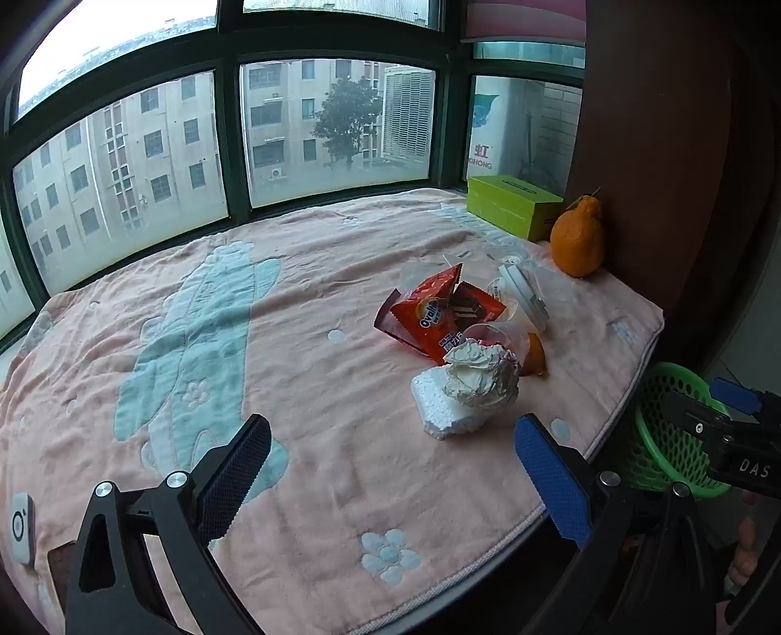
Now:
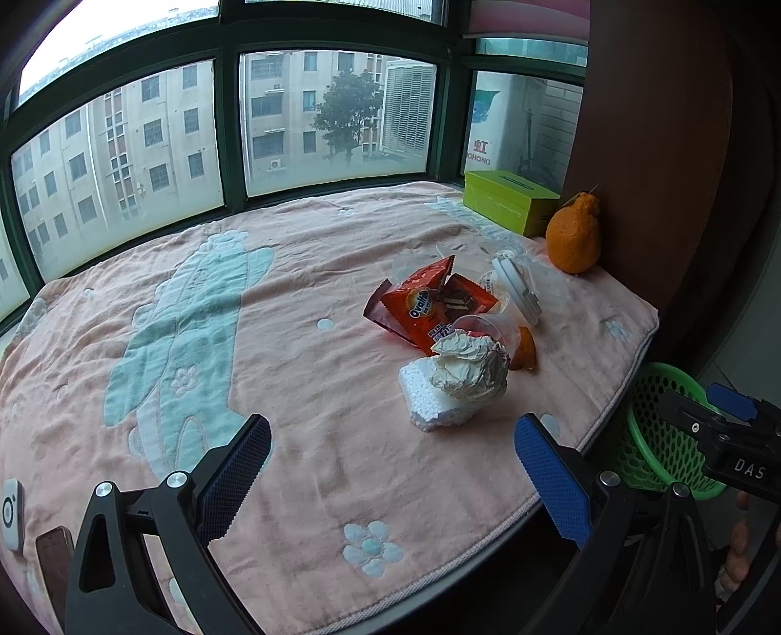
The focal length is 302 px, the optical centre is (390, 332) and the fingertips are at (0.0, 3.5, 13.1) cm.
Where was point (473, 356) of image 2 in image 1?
[485, 364]
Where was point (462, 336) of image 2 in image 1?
[474, 346]
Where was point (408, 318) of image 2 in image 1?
[418, 328]
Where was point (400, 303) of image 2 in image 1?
[410, 313]
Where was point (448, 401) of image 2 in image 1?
[461, 410]
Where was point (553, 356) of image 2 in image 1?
[562, 361]
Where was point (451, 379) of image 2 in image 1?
[464, 388]
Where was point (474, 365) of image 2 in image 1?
[486, 373]
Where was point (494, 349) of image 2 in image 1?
[506, 357]
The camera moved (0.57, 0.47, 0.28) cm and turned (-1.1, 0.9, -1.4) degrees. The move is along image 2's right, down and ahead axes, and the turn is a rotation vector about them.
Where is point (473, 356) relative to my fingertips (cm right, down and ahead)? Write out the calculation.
Same point in image 1: (485, 364)
Lens distortion: small
With the camera's turn undone = (485, 364) rotated by (1.1, -0.9, 1.4) degrees = (479, 360)
Disparity in x = 479 - 473 = 6 px, too small to triangulate
Depth by eye ≈ 21.0 cm
Right of the camera ≈ 6.0 cm
Down from the camera ≈ 1.7 cm
From the fingertips = (right, down, depth) - fingertips = (6.0, 1.7, 21.0) - (0.0, 3.5, 13.1) = (6.0, -1.8, 7.9) cm
Between the fingers? no
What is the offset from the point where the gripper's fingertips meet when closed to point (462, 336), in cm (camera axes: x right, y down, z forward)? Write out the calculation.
Same point in image 1: (474, 346)
Lens distortion: small
With the camera's turn undone = (474, 346) rotated by (1.1, -0.9, 1.4) degrees = (469, 342)
Disparity in x = 469 - 462 = 7 px, too small to triangulate
Depth by eye ≈ 22.4 cm
Right of the camera ≈ 5.5 cm
Down from the camera ≈ 0.3 cm
From the fingertips = (right, down, depth) - fingertips = (5.5, 0.3, 22.4) - (0.0, 3.5, 13.1) = (5.5, -3.2, 9.3) cm
Between the fingers? no
